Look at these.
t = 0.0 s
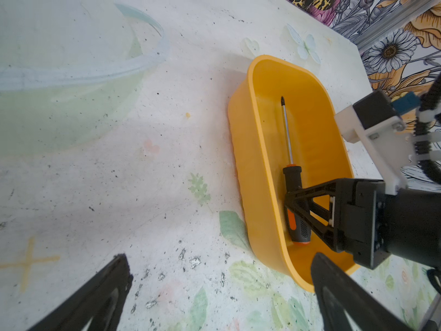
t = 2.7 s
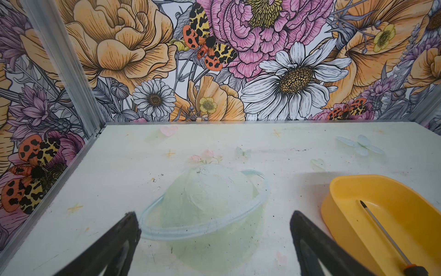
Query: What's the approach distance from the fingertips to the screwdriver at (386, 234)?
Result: 10.9 cm
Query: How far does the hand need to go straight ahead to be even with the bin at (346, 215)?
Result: 9.2 cm
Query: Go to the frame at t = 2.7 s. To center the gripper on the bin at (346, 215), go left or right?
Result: right
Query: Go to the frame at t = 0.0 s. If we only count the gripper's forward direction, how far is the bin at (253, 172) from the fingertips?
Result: 11.1 cm
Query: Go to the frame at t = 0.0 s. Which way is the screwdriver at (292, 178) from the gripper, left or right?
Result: right
